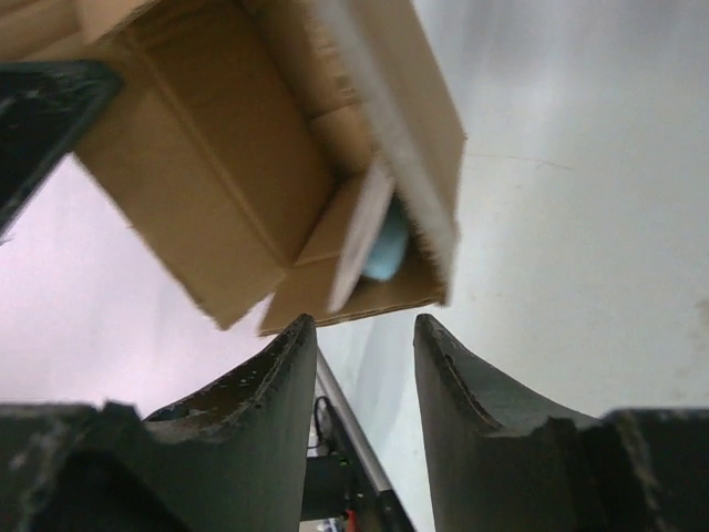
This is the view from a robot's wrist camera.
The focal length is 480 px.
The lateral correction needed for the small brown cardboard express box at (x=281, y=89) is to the left.
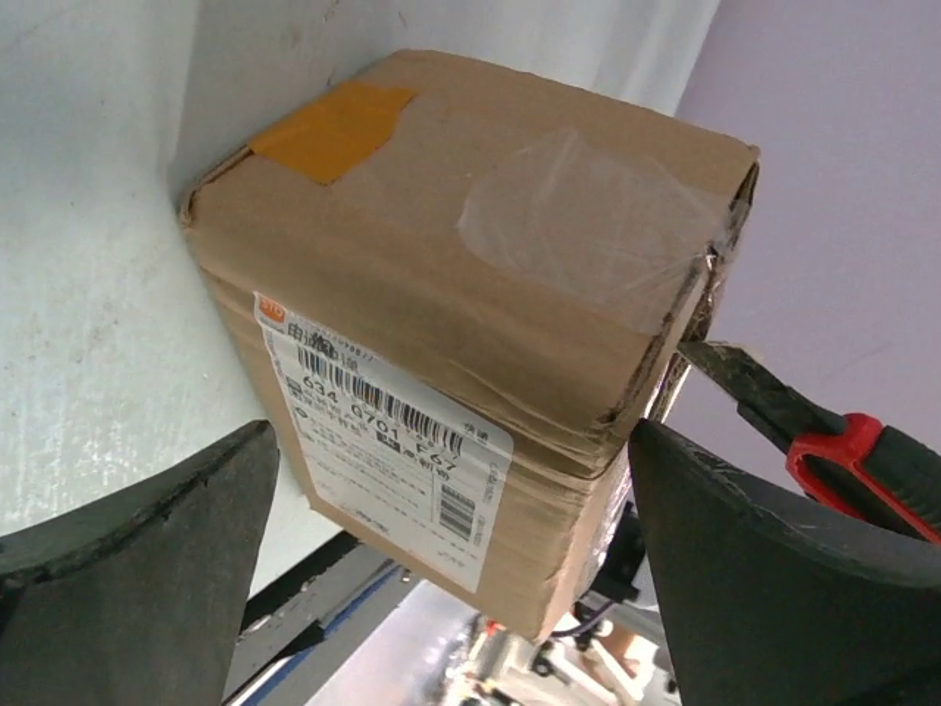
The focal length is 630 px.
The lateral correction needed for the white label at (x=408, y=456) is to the left.
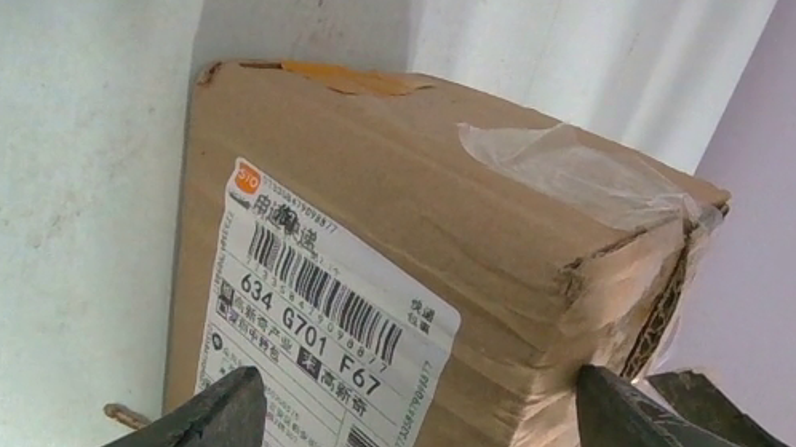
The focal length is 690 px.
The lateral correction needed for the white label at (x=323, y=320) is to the left.
